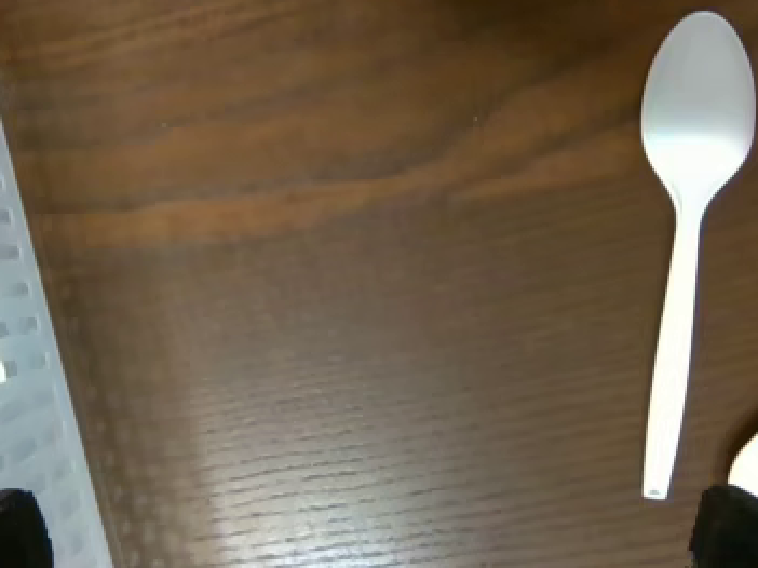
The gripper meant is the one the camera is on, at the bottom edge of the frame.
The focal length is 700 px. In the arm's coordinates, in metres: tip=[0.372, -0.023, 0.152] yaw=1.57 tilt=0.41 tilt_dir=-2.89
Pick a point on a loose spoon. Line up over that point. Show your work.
Loose spoon: at (692, 143)
Where the gripper would land: (406, 369)
Offset right in the picture ≈ 0.097 m
Offset up in the picture ≈ 0.080 m
Picture right, in the arm's axes = (cos(yaw), sin(yaw)) = (cos(1.57), sin(1.57)) = (0.001, 1.000)
Picture up, in the arm's axes = (-sin(yaw), cos(yaw)) = (-1.000, 0.001)
Move = offset right × picture right + offset up × picture up = 0.097 × (0.001, 1.000) + 0.080 × (-1.000, 0.001) = (-0.080, 0.097) m
New position = tip + move = (0.372, -0.023) + (-0.080, 0.097) = (0.292, 0.074) m
Distance to move = √((-0.080)² + 0.097²) = 0.126 m
Already lined up (within 0.02 m)? 0.126 ≥ 0.02, so no
